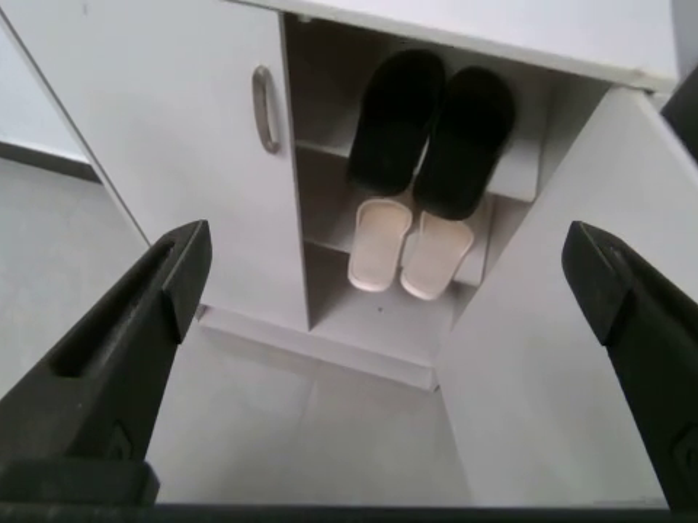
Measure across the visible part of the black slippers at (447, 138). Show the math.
True size ≈ 18.6 cm
Endpoints: (362, 108), (498, 156)
Size in pixels = √((498 - 362)² + (156 - 108)²) = 144 px
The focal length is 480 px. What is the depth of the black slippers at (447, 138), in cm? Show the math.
Distance = focal length · true size / size in pixels = 480 · 18.6 / 144 = 62.0 cm
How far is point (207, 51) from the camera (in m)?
0.430
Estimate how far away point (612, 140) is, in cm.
39.9
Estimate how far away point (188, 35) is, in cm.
42.1
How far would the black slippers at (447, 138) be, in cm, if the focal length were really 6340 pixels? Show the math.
Distance = focal length · true size / size in pixels = 6340 · 18.6 / 144 = 818.9 cm
